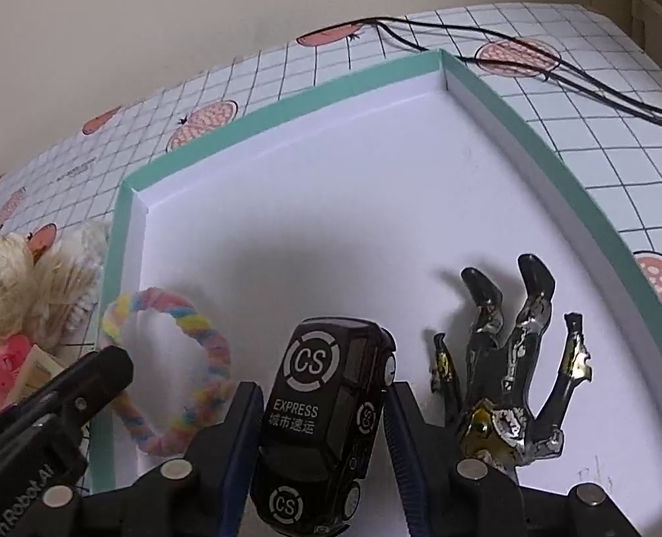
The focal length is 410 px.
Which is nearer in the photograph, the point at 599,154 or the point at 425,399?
the point at 425,399

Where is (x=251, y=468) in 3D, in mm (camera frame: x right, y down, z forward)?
(-20, 51, 94)

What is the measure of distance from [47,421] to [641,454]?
19.1 cm

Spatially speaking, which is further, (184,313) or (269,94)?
(269,94)

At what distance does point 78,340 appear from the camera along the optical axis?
220 mm

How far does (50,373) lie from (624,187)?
32.3 cm

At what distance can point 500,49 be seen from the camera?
25.9 cm

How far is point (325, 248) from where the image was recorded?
0.197m

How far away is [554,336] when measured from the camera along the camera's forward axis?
0.141m

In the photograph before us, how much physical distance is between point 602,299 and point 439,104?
15.4cm

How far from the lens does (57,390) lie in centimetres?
11.3

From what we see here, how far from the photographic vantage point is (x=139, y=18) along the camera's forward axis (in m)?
0.367

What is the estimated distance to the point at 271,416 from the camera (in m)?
0.106

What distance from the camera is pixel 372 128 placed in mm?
237

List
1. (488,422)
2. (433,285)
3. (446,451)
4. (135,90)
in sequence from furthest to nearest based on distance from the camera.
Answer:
(135,90) → (433,285) → (488,422) → (446,451)

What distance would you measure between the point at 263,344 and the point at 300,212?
0.246 ft

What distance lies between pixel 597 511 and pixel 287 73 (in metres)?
0.352

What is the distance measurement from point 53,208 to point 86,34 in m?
0.235

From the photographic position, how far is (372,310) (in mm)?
171

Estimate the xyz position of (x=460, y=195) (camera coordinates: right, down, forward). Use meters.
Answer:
(0.064, -0.036, 0.191)

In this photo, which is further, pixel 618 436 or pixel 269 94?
pixel 269 94

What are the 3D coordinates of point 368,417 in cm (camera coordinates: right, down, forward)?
(1.1, 4.2, 11.0)

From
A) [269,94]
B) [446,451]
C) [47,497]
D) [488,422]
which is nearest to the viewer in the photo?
[47,497]
